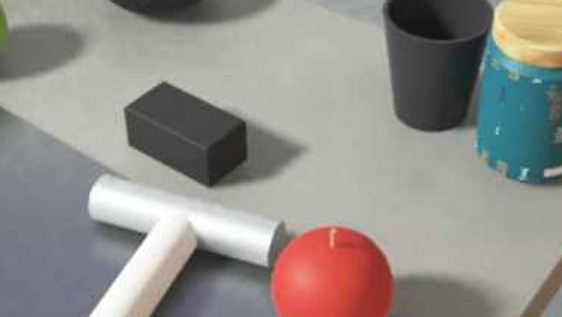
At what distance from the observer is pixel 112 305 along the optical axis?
0.615 metres

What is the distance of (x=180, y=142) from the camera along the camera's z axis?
72.0cm

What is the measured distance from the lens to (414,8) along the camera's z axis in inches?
30.16

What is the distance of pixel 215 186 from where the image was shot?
28.69 inches

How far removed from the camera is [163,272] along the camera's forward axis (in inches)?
25.21
